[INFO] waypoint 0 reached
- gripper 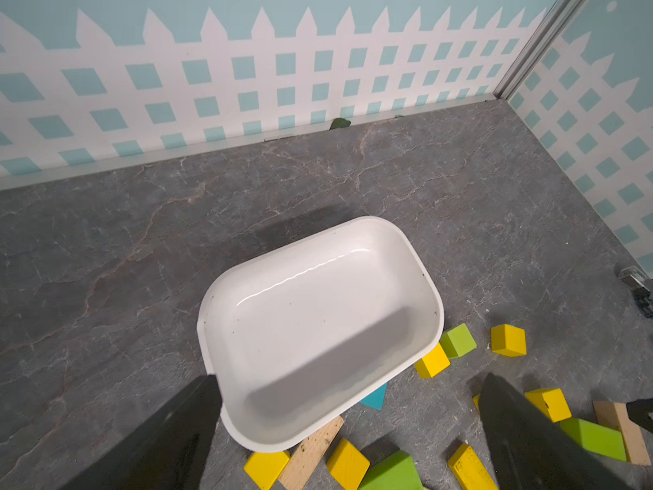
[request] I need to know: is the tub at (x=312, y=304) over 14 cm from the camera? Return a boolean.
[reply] True
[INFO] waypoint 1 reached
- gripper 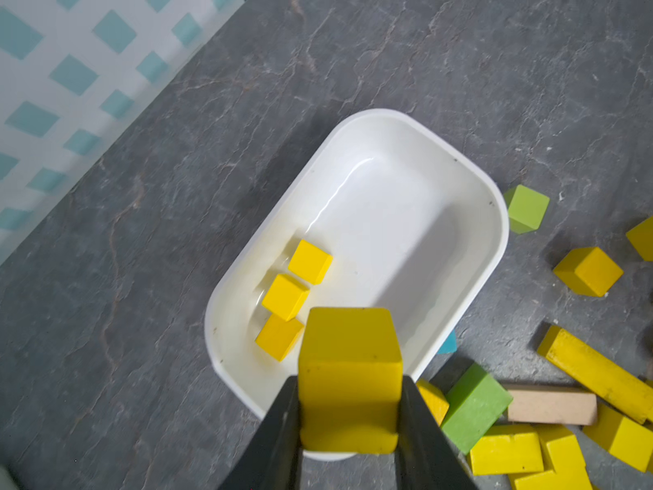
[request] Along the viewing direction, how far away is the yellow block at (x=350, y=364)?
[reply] 8 cm
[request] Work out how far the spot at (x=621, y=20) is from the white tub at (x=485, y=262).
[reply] 30 cm
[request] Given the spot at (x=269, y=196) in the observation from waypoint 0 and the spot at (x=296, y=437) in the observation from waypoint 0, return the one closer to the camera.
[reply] The spot at (x=296, y=437) in the observation from waypoint 0
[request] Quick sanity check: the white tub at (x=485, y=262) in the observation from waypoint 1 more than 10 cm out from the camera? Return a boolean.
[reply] True
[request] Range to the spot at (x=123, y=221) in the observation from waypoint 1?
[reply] 32 cm
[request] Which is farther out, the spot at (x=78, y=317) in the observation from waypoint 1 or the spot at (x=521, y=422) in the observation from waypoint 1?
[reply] The spot at (x=78, y=317) in the observation from waypoint 1
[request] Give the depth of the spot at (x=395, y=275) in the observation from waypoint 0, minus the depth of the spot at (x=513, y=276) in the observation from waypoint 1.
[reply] 12 cm
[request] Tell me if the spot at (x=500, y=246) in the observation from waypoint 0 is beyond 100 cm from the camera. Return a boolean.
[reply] False
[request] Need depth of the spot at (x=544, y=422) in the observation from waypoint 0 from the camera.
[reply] 7 cm
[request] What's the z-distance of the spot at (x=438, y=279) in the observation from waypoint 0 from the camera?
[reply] 39 cm
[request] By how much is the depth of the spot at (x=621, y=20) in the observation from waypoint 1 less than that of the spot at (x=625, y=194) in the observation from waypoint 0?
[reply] 23 cm
